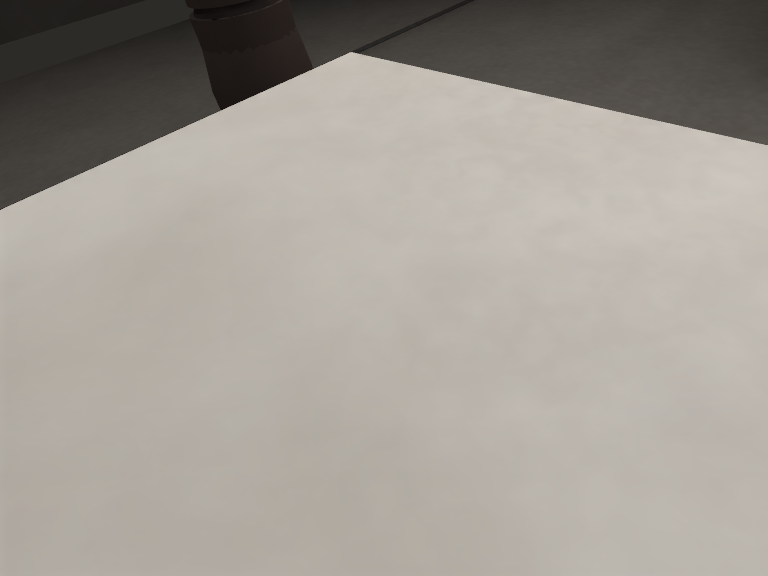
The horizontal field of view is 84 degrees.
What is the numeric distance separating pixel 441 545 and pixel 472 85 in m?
0.441

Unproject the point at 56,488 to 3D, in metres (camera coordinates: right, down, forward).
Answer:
(-0.158, 0.097, 0.206)

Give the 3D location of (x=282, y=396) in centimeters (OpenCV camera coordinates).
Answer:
(-5.3, 5.7, 22.4)

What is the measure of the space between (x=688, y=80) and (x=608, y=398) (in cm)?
256.4

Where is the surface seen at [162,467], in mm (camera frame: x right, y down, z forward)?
(-107, 86, 206)

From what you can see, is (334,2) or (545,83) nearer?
(545,83)

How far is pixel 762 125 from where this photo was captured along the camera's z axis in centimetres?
173.3

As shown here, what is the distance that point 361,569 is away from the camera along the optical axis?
0.543 feet

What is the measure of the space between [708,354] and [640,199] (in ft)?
0.421

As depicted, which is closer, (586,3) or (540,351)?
(540,351)

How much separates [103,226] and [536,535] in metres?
0.390

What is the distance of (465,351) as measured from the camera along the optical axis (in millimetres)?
228

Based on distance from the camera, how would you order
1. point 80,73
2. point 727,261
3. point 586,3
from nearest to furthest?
point 727,261 < point 586,3 < point 80,73

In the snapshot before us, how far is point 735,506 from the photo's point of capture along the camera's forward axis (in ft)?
0.534

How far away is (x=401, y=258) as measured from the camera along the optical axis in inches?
11.26

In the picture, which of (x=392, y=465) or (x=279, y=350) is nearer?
(x=392, y=465)

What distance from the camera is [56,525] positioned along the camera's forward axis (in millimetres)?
194

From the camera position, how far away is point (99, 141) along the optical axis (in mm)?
2579

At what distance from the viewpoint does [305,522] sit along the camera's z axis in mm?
180

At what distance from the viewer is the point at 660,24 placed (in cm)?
263.2

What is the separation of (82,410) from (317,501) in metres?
0.149

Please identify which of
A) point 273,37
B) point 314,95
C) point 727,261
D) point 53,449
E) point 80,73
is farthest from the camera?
point 80,73

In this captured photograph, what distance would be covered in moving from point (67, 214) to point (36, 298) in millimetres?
114
